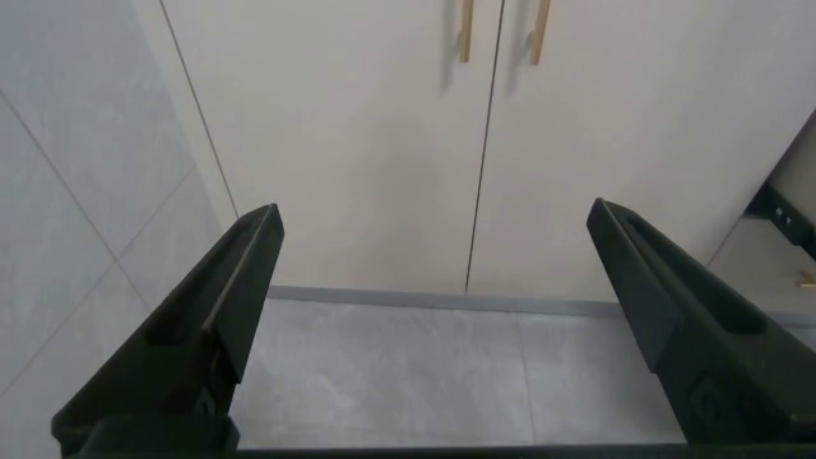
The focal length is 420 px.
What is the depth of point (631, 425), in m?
0.774
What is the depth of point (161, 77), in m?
0.550
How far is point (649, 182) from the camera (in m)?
0.631
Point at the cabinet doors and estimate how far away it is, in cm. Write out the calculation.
Pixel: (496, 140)
Edges: (487, 151), (784, 151)
Span in the image = 784 − 487 = 297 px
Actual span ≈ 42.1 cm
Distance from the camera = focal length × actual span ÷ span in the image = 420 × 42.1 ÷ 297 = 59.5 cm
